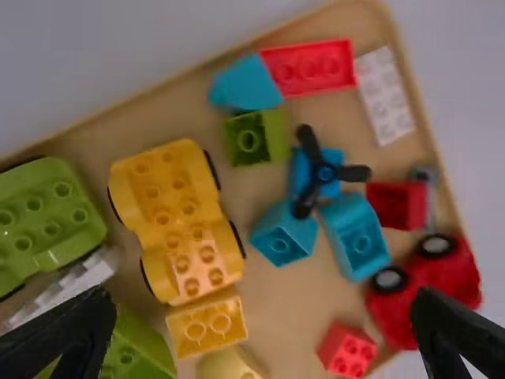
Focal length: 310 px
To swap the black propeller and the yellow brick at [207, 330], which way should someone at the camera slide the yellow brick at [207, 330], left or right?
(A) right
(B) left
A

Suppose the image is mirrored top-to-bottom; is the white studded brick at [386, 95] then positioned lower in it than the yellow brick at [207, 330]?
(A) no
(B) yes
B

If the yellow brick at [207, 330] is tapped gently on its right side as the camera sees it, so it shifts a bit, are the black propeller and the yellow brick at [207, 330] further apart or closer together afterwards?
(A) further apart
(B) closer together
A

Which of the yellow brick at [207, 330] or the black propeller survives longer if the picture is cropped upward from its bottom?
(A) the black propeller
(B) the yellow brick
A

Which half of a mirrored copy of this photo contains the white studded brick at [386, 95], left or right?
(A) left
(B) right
A

